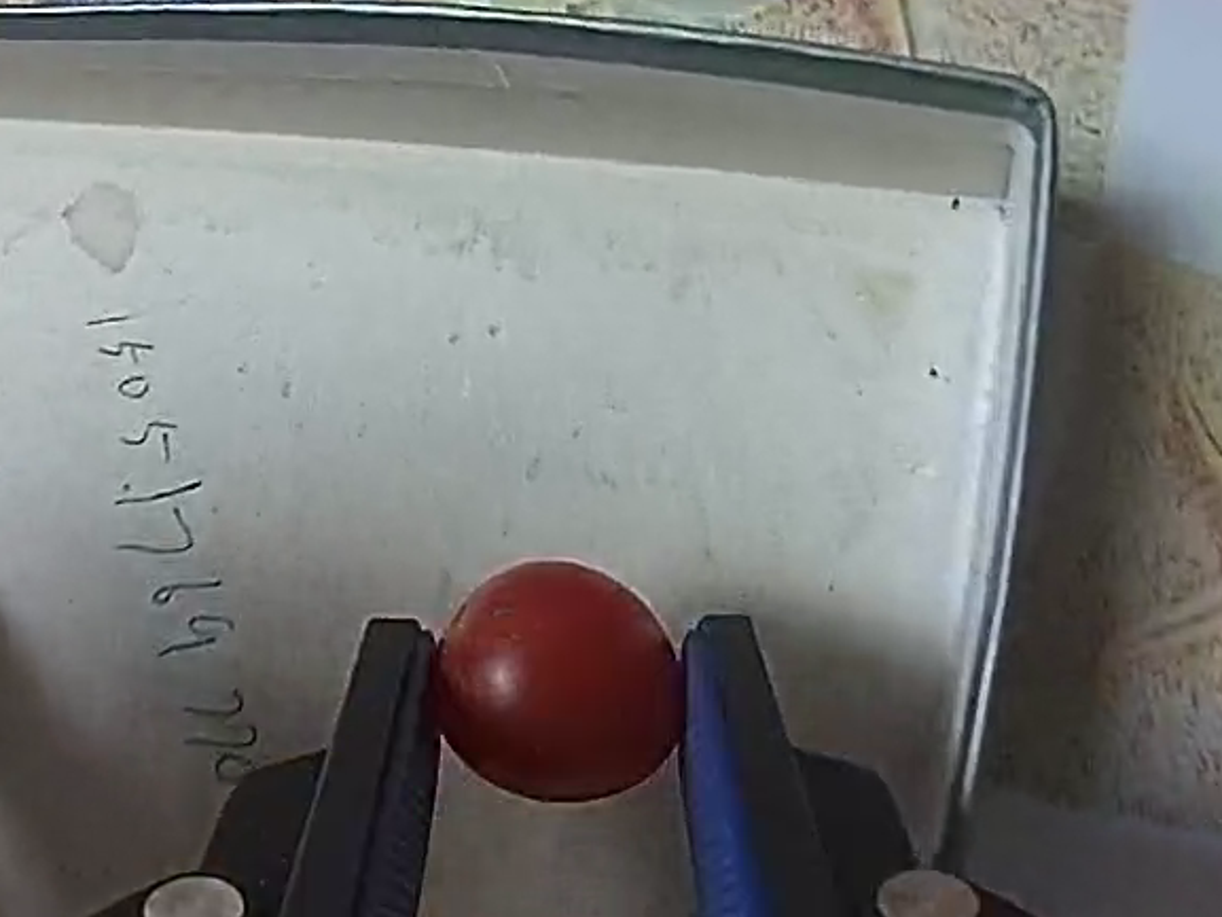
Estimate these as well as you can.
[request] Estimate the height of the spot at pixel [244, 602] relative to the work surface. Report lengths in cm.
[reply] Roughly 0.0 cm.
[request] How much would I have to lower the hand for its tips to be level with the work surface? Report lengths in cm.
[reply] Roughly 1.8 cm.
